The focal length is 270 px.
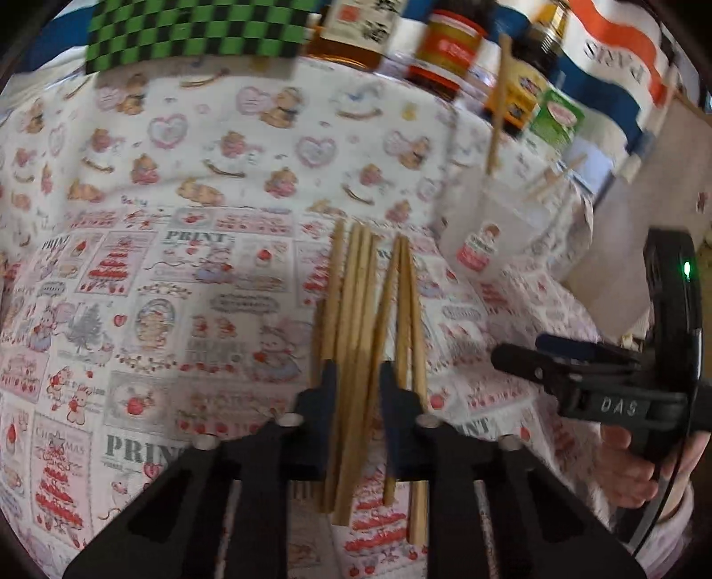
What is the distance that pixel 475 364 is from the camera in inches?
7.44

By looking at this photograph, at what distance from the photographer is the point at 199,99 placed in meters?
0.142

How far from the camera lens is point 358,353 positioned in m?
0.160

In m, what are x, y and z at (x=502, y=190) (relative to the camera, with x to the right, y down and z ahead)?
(0.128, -0.092, 0.199)

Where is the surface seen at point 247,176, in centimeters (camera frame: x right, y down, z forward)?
(-9.5, -10.7, 21.2)

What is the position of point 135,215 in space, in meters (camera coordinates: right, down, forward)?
(-0.203, -0.076, 0.184)

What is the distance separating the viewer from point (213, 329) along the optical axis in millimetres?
146

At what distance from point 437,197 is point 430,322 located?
0.157m

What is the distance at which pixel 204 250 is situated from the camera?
18.5cm

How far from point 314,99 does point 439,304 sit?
199 millimetres

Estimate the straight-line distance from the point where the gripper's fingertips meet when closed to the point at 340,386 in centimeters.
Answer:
2.1

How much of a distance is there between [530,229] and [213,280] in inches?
10.46

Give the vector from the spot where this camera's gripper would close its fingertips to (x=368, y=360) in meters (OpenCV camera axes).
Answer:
(0.008, 0.003, 0.029)

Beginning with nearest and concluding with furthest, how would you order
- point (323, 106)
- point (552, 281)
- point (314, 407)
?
1. point (314, 407)
2. point (323, 106)
3. point (552, 281)

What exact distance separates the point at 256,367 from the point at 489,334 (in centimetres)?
18.9

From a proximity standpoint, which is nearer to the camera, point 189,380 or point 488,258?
point 189,380

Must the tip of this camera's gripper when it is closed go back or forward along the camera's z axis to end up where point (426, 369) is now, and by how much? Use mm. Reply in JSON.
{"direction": "forward", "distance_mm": 44}

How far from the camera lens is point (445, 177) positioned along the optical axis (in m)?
0.263

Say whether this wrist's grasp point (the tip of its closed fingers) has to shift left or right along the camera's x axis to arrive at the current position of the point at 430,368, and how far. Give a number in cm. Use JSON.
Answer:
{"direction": "right", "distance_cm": 5.2}

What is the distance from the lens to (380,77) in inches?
6.77

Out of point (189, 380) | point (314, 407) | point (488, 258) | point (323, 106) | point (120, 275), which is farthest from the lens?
point (488, 258)

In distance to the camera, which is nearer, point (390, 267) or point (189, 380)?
point (189, 380)

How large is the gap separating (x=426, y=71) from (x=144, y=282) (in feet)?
1.003

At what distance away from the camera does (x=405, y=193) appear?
10.63 inches

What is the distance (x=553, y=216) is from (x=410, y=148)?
288 millimetres

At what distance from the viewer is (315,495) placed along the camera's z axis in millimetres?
101

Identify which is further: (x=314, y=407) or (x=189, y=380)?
(x=189, y=380)
